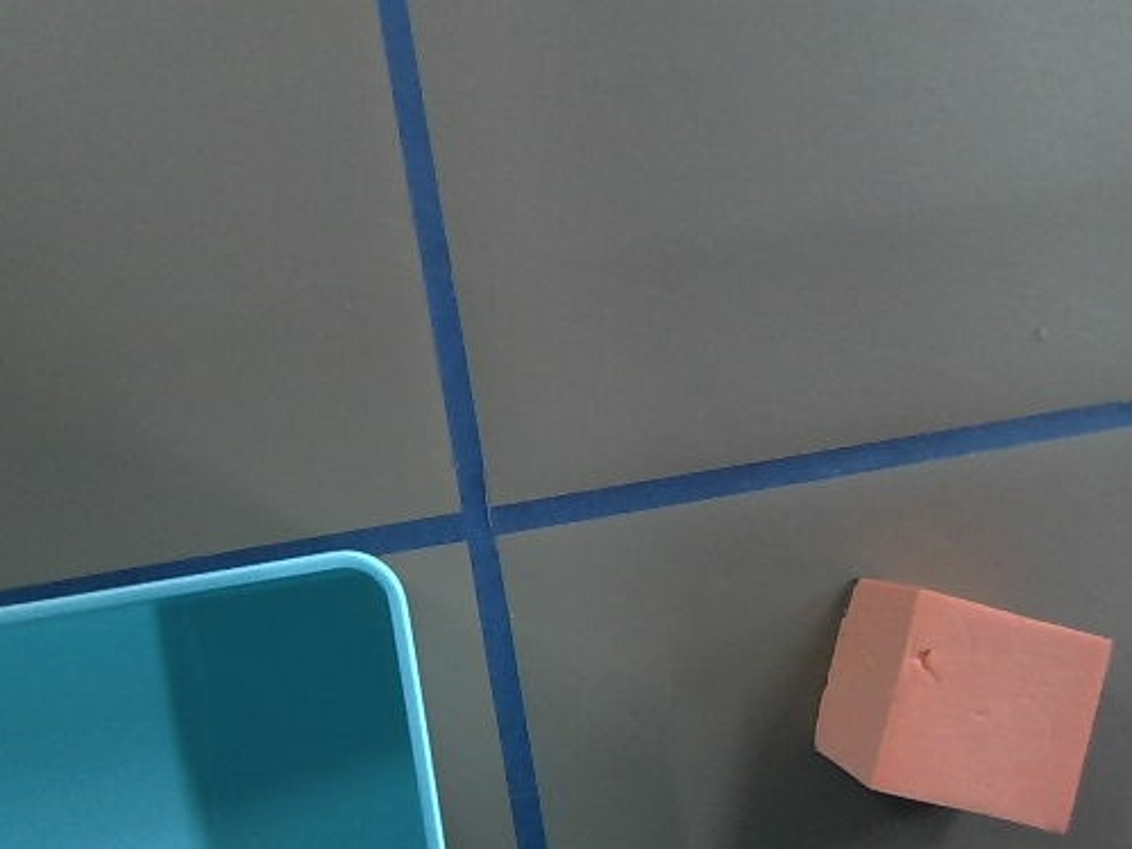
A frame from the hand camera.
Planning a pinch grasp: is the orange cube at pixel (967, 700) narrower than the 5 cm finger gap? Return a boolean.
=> False
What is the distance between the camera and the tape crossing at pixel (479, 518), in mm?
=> ~358 mm
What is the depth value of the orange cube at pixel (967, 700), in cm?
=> ~31.2 cm
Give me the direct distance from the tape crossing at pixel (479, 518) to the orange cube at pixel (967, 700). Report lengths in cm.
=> ~16.4 cm
